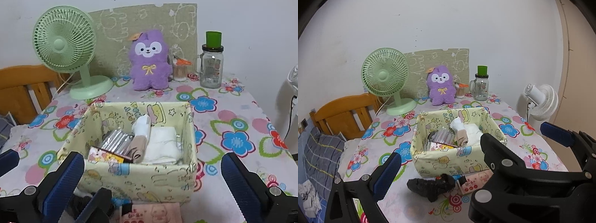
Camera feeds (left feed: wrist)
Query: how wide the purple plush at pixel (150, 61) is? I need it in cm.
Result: The real-world width of the purple plush at pixel (150, 61) is close to 12.8 centimetres.
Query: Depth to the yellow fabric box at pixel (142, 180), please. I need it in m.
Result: The yellow fabric box at pixel (142, 180) has a depth from the camera of 0.210 metres.
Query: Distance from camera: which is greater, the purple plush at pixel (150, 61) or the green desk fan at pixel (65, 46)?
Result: Comparing the purple plush at pixel (150, 61) with the green desk fan at pixel (65, 46), the object at greater depth is the purple plush.
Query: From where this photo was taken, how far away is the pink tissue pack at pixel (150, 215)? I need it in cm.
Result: The distance between the lens and the pink tissue pack at pixel (150, 215) is 22.1 centimetres.
